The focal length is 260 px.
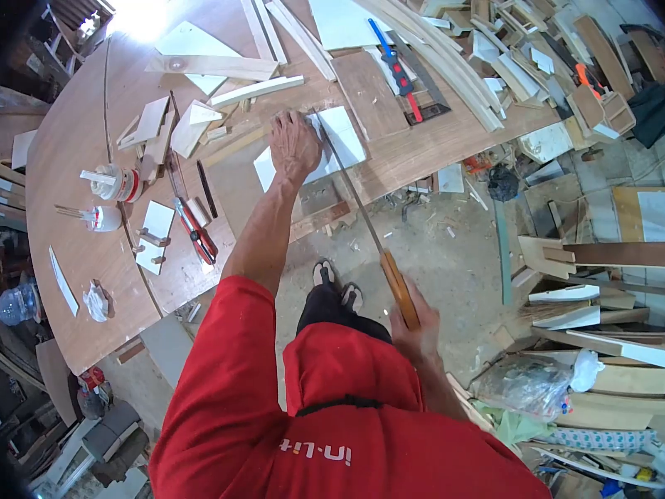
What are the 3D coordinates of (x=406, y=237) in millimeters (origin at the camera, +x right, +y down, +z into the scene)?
(373, -64, 1259)

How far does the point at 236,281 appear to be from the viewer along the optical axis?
0.843ft

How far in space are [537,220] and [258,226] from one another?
1.790 meters

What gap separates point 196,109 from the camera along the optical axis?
45.5 cm

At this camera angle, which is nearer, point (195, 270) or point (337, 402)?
point (337, 402)

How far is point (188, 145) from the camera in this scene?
466mm

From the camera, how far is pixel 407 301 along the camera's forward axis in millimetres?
361

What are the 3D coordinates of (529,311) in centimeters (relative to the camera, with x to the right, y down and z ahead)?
(126.9, 39.4, 126.1)

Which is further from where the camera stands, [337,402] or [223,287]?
[337,402]

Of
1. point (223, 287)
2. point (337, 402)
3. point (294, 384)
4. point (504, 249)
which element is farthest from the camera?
point (504, 249)

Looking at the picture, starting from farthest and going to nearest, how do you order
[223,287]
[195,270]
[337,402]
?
[195,270] > [337,402] > [223,287]

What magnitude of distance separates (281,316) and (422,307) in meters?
1.043

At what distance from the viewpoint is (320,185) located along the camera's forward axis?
0.470 metres

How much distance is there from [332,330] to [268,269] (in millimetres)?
337

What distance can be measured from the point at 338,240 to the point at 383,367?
865mm

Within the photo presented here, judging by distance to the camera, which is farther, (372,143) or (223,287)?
(372,143)

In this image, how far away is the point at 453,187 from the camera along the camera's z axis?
116.4cm

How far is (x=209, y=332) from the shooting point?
211 mm

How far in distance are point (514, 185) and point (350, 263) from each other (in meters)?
1.065

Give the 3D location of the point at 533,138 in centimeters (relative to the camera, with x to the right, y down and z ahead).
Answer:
(52.5, -30.4, 47.2)

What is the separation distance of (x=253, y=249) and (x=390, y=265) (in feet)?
0.656

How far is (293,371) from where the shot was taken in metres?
0.480

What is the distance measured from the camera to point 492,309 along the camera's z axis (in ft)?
4.253
